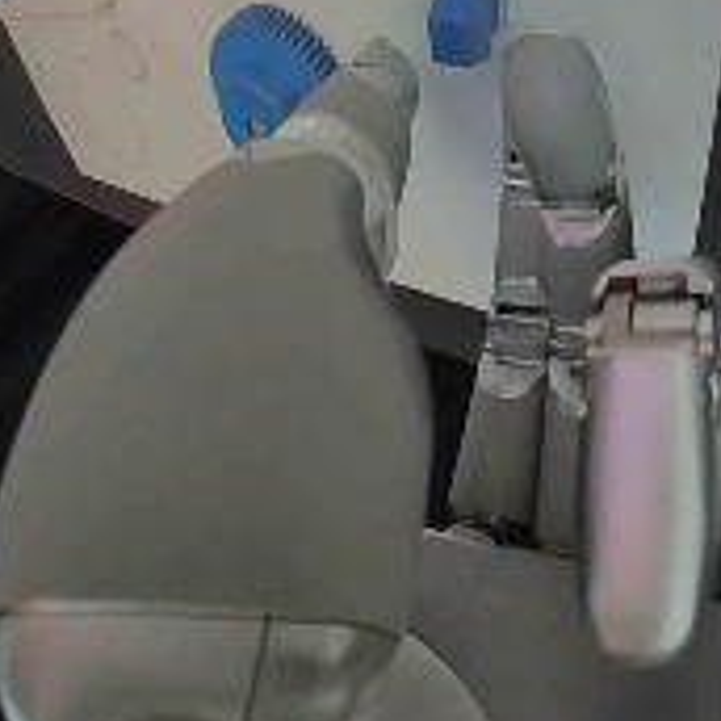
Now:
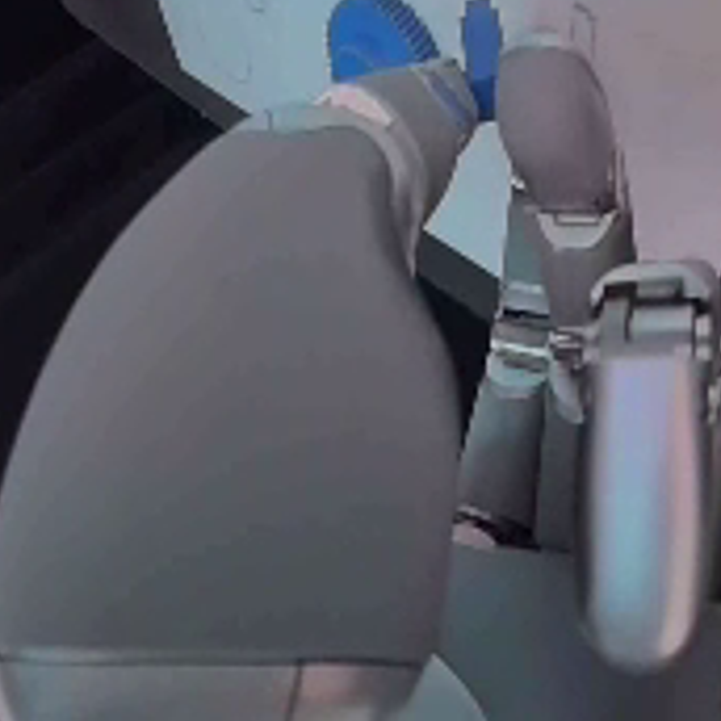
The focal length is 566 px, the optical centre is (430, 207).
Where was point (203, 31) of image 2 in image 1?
[92, 123]
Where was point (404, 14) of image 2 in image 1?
[288, 24]
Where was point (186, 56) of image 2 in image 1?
[82, 158]
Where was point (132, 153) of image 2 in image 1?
[58, 282]
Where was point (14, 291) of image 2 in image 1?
out of view
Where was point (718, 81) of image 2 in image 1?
out of view
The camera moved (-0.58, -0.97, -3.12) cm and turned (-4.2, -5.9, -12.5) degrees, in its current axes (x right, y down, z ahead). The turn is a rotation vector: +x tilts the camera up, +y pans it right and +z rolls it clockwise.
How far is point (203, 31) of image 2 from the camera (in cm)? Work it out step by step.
In image 1: (92, 123)
Lens distortion: too large to triangulate
Estimated depth ≈ 34.2 cm
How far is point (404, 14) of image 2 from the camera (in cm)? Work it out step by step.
In image 1: (288, 24)
Lens distortion: too large to triangulate
Estimated depth ≈ 20.6 cm
